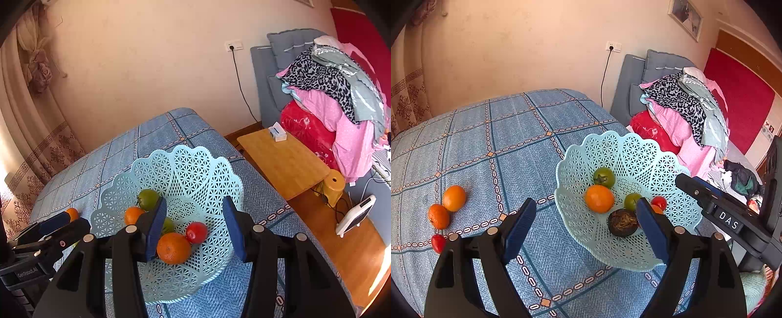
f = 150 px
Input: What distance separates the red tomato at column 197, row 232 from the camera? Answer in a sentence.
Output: The distance between the camera and the red tomato at column 197, row 232 comes out to 0.149 m.
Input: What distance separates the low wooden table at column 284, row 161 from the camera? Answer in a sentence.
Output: The distance between the camera and the low wooden table at column 284, row 161 comes out to 0.760 m.
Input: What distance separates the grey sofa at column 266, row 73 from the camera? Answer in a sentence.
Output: The distance between the camera and the grey sofa at column 266, row 73 comes out to 1.067 m.
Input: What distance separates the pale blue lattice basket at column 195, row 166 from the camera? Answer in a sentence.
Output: The distance between the camera and the pale blue lattice basket at column 195, row 166 comes out to 0.216 m.
